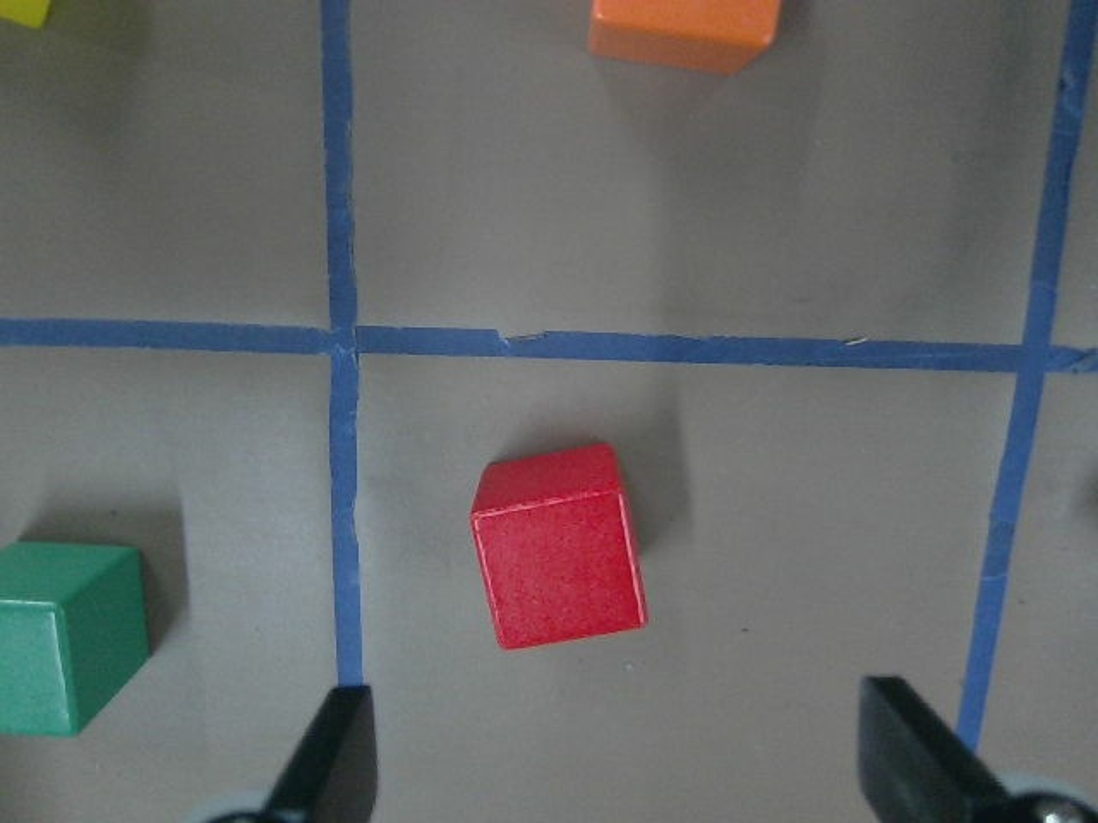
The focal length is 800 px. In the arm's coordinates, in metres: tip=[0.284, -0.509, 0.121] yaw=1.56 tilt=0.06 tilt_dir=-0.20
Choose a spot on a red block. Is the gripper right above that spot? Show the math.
Red block: at (555, 539)
Spot straight below the gripper: (594, 548)
Error right in the picture ≈ -0.012 m
Error up in the picture ≈ 0.003 m
Picture right, in the arm's axes = (cos(yaw), sin(yaw)) = (cos(1.56), sin(1.56)) = (0.011, 1.000)
Picture up, in the arm's axes = (-sin(yaw), cos(yaw)) = (-1.000, 0.011)
Move = error right * picture right + error up * picture up = -0.012 * (0.011, 1.000) + 0.003 * (-1.000, 0.011) = (-0.003, -0.012) m
Goal = tip + move = (0.284, -0.509) + (-0.003, -0.012) = (0.281, -0.521) m
Distance to move = sqrt((-0.003)^2 + (-0.012)^2) = 0.012 m
Lined up (within 0.02 m)? 0.012 < 0.02, so yes
